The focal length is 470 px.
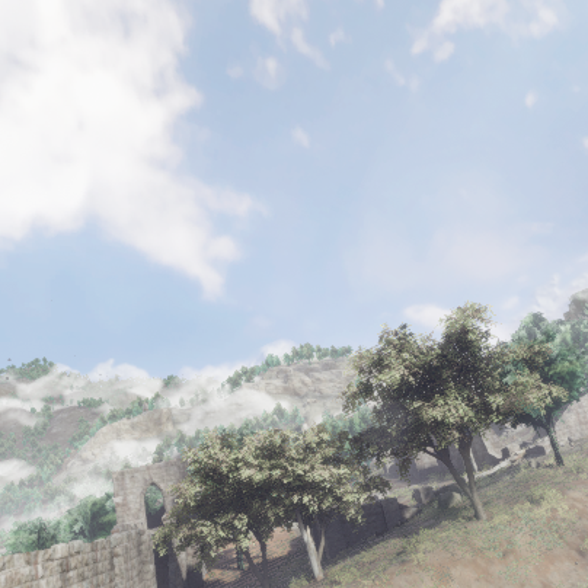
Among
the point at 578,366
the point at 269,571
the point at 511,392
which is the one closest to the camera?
the point at 511,392

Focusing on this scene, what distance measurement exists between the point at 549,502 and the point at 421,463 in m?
38.8

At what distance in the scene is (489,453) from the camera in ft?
147

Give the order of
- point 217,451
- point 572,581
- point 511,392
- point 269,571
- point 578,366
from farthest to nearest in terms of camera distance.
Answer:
1. point 269,571
2. point 578,366
3. point 217,451
4. point 511,392
5. point 572,581

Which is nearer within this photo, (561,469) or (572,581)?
(572,581)

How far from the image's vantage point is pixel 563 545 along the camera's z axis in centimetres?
2025

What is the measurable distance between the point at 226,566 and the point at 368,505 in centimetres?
1533

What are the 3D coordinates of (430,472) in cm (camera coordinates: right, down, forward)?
(1721, 2299, 5491)

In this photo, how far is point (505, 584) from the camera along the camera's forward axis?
18.6m

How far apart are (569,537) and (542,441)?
2055cm

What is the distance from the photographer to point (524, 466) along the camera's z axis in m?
31.7

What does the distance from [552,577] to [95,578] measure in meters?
19.1

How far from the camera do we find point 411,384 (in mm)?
25523

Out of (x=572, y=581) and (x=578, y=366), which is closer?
(x=572, y=581)

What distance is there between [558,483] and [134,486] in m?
32.2

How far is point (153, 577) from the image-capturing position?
22.9m

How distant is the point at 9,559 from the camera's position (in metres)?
10.7

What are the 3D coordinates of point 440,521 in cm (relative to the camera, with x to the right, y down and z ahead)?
(886, 1400, 2591)

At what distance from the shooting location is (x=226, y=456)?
25065 millimetres

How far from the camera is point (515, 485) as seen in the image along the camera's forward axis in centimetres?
2849

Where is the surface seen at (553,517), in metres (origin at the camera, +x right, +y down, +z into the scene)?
(13.62, 11.88, 22.07)

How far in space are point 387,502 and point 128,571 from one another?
20.6 meters

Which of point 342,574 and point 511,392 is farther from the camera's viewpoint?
point 511,392
